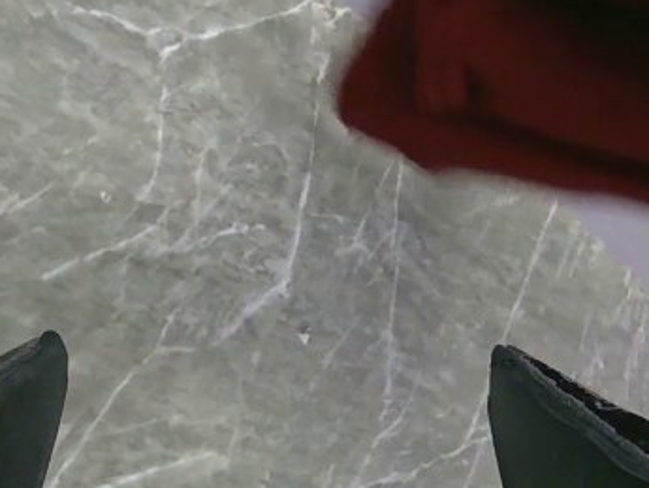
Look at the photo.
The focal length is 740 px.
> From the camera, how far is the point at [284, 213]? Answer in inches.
Its depth is about 21.7in.
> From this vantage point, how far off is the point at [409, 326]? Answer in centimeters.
61.8cm.
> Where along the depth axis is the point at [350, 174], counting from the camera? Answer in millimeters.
605mm or so.
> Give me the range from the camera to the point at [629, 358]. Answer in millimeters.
855mm from the camera.
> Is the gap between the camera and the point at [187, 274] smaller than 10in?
no
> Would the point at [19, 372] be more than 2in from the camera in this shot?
yes
